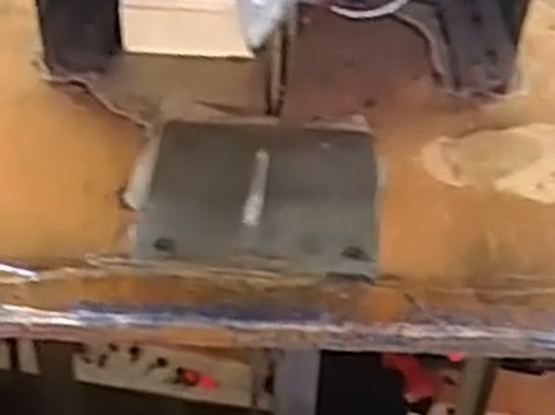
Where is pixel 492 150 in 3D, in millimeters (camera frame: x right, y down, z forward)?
(128, -34, 602)

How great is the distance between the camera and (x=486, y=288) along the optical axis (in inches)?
19.87

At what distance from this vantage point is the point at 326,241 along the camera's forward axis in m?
0.53

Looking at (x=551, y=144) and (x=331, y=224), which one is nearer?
(x=331, y=224)

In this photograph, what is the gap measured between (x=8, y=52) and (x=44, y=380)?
41.3 centimetres

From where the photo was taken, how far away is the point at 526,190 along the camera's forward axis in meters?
0.57

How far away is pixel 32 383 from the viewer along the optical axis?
0.98m

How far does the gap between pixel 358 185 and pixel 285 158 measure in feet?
0.16

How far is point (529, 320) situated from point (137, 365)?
823 millimetres

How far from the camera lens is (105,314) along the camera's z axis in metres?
0.48

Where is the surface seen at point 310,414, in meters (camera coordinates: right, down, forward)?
(0.037, 0.235, 1.136)

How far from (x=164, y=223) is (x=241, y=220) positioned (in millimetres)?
41

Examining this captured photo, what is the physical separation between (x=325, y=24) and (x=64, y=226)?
27.4 cm

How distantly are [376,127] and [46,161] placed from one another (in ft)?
0.64

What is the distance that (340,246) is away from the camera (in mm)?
522

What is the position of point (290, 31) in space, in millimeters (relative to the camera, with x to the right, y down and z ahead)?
(9, -122, 709)

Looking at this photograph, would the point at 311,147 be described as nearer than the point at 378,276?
No

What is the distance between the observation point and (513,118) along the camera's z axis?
2.064 ft

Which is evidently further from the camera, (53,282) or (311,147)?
(311,147)

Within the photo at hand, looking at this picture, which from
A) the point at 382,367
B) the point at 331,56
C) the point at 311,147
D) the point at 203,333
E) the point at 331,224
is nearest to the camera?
the point at 203,333

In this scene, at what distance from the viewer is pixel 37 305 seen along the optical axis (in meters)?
0.49

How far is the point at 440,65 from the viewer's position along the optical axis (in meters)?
0.67

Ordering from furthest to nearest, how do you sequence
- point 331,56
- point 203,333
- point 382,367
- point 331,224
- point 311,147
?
point 382,367 → point 331,56 → point 311,147 → point 331,224 → point 203,333
